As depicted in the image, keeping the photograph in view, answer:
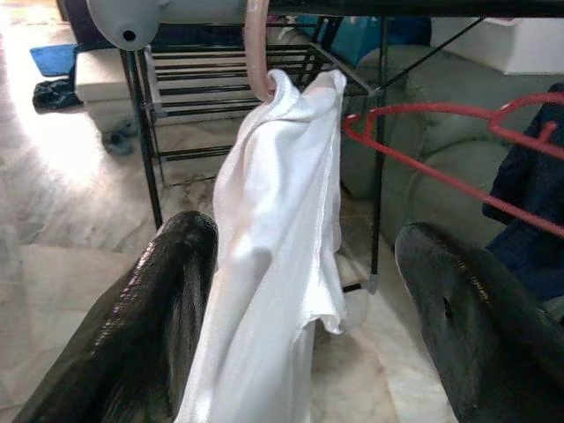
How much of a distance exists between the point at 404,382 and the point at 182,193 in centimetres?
91.2

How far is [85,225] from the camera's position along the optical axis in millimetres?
1099

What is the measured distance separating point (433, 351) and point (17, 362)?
3.261ft

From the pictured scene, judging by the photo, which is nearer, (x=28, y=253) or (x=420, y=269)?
(x=420, y=269)

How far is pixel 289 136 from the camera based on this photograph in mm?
233

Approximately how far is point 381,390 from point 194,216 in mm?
880

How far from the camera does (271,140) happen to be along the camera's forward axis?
223 mm

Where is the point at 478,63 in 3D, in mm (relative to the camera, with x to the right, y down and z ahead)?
(533, -410, 990)

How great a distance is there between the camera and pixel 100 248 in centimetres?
102.9

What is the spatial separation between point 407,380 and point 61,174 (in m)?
1.290

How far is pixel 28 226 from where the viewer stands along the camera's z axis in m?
1.070

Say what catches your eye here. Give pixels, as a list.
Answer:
- pale pink hanger [256, 52]

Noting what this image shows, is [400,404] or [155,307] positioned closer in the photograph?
[155,307]

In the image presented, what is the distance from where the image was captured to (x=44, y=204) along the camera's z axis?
1.151 meters

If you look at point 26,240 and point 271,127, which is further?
point 26,240

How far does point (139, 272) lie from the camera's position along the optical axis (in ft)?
0.219

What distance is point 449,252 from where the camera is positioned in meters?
0.076

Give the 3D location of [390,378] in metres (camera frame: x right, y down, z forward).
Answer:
(0.248, 0.396, 0.852)
